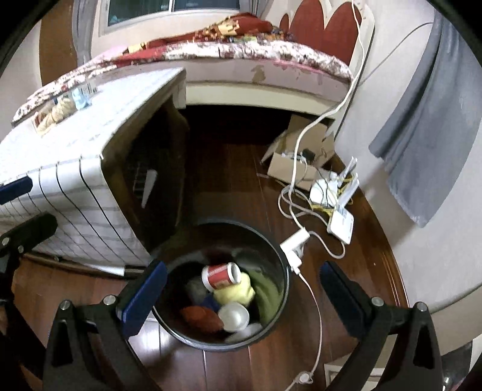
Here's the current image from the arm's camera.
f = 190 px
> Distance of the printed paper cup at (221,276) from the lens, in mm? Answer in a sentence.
The distance between the lens and the printed paper cup at (221,276) is 424mm.
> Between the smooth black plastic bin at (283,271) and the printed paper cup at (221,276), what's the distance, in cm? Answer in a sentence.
The distance of the smooth black plastic bin at (283,271) from the printed paper cup at (221,276) is about 18.7cm.
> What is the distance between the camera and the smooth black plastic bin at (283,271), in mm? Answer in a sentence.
Along the camera's viewing axis, the smooth black plastic bin at (283,271) is 293mm out.
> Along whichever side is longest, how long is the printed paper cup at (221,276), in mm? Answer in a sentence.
The longest measurement of the printed paper cup at (221,276) is around 101mm.
